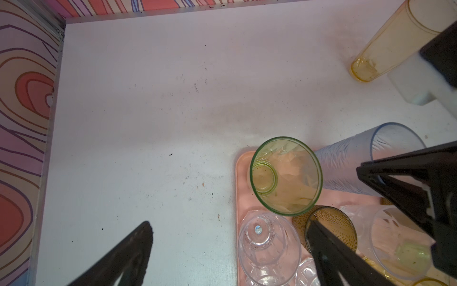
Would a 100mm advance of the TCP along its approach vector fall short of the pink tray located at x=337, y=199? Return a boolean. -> True
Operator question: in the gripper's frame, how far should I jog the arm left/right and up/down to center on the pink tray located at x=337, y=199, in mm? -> right: 211, then down: 146
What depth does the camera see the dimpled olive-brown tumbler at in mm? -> 228
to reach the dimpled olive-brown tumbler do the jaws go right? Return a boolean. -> True
